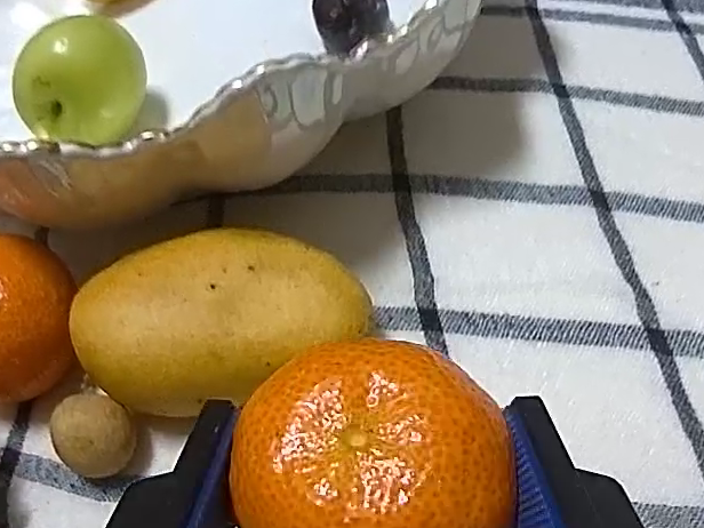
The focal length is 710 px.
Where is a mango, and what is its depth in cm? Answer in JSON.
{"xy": [191, 319], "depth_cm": 15.9}
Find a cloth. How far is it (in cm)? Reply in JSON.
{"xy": [636, 215], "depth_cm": 20.4}
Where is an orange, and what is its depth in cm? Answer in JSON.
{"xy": [369, 473], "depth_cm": 9.5}
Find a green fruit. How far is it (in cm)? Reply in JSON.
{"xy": [77, 81], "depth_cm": 21.6}
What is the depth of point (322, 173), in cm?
23.2
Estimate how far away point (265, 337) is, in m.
0.16
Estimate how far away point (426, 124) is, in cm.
24.2
